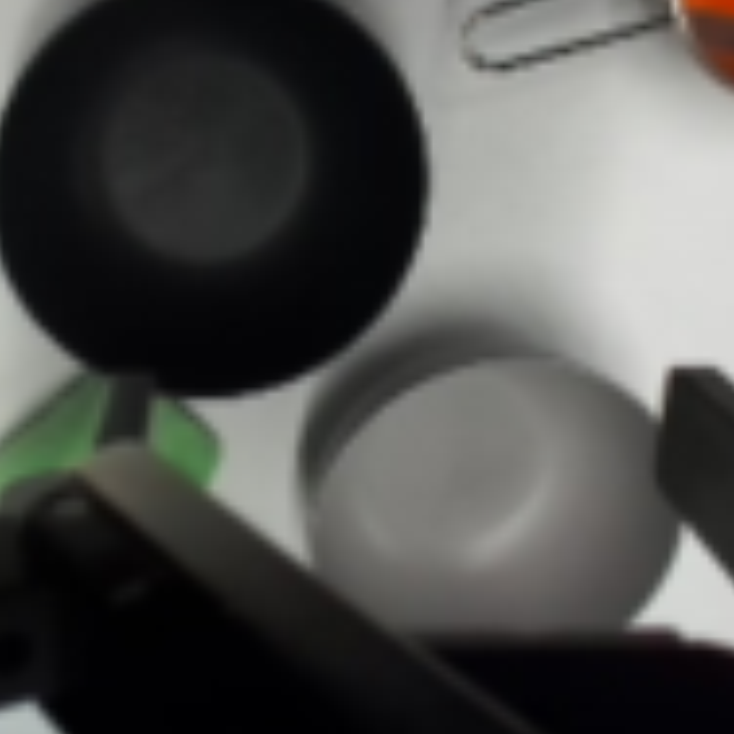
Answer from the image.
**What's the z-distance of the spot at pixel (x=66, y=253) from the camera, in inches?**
15.6 inches

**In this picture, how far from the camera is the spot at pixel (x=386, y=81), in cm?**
37.3 centimetres

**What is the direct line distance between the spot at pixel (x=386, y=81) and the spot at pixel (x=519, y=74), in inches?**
3.7 inches

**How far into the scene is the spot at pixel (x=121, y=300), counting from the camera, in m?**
0.414 metres

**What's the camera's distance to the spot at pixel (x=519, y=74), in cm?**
44.0 centimetres

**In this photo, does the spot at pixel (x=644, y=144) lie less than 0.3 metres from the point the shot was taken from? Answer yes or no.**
no

